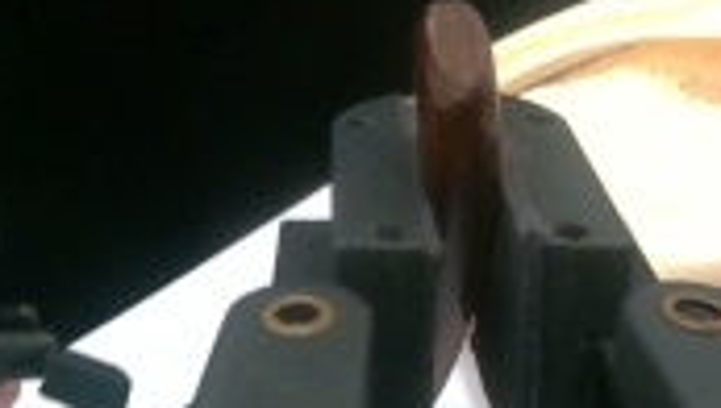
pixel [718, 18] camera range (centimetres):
30.0
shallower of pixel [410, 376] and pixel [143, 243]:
pixel [410, 376]
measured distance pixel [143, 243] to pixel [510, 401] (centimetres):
130.8
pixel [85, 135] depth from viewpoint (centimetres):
127.3
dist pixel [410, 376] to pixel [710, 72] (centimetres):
26.2
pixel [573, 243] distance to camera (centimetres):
7.7
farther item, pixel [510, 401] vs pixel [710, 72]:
pixel [710, 72]
